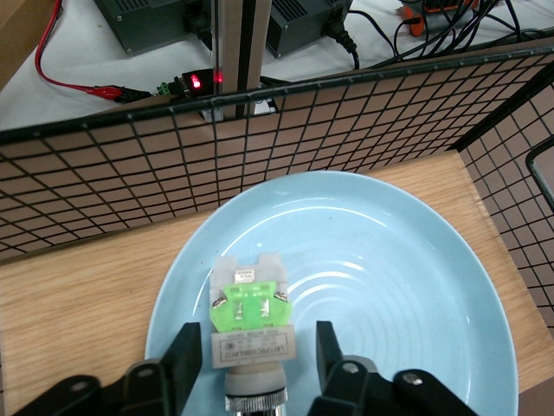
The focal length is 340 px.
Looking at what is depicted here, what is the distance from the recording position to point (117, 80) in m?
0.391

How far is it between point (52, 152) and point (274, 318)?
0.114m

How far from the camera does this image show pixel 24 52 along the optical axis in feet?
1.239

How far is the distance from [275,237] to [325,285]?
40mm

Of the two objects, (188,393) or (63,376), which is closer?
(188,393)

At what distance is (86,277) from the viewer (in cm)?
17.6

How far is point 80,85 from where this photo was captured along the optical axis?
1.248 ft

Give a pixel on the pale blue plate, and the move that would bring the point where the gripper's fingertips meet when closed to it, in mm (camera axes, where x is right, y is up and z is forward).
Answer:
(389, 286), offset (75, 18, 33)

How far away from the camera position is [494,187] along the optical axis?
0.731ft

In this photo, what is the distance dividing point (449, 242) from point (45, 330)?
0.222 meters

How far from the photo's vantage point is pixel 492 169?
0.729ft

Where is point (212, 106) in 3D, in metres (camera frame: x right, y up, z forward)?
(-0.023, 0.036, 0.113)

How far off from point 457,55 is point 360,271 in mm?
461

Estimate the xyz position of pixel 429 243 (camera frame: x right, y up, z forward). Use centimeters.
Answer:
(9.0, -1.9, 20.1)

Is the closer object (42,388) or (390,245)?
(42,388)

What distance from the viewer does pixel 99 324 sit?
170 mm

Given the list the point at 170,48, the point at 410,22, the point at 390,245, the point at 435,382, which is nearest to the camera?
the point at 435,382

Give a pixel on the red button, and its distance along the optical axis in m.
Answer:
[252, 320], 0.160 m

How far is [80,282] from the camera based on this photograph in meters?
0.174
